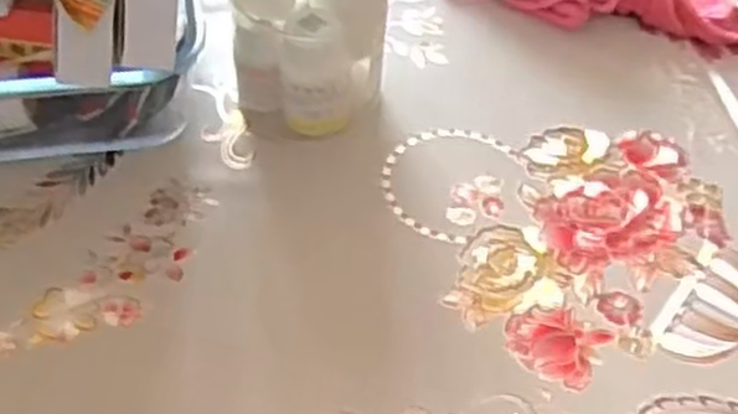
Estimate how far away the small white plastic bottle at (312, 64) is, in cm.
48.7
